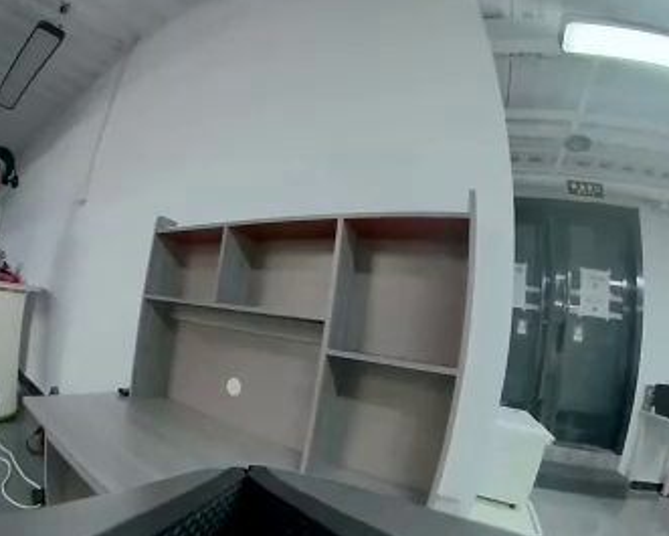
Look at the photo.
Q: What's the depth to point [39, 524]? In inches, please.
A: I'd say 1.1 inches.
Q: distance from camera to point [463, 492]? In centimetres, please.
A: The camera is 53.6 centimetres from point [463, 492].
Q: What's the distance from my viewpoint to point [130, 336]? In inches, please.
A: Close to 38.2 inches.
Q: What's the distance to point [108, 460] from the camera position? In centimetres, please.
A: The camera is 38.0 centimetres from point [108, 460].
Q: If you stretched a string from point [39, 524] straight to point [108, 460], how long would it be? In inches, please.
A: Just about 22.5 inches.
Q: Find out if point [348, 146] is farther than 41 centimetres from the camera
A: yes
